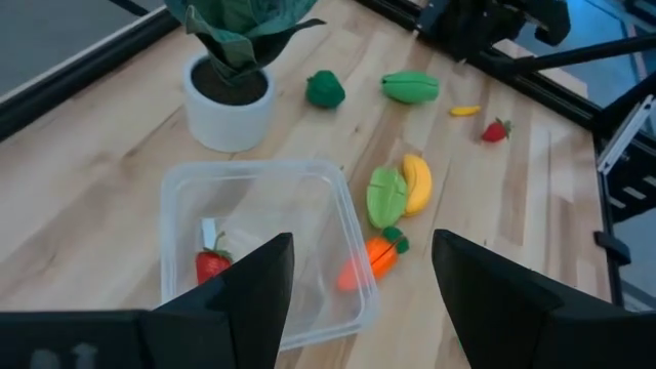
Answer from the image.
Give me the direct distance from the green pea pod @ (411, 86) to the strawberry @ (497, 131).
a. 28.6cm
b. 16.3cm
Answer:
b
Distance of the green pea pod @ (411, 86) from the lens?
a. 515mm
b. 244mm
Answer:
a
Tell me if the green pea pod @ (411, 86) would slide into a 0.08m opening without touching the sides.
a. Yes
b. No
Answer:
a
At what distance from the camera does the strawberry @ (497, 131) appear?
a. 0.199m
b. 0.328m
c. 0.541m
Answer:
c
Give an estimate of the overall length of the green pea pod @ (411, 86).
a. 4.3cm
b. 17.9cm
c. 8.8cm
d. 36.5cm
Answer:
c
